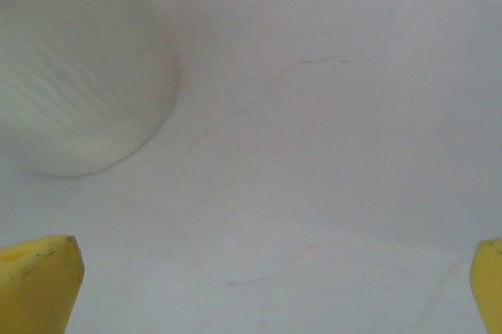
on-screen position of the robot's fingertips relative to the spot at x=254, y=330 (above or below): Above
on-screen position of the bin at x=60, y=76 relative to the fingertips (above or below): Above
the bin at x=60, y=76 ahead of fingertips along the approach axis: 0.229 m
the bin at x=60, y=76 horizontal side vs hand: Left
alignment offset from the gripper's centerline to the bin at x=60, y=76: Left 0.174 m, then down 0.042 m
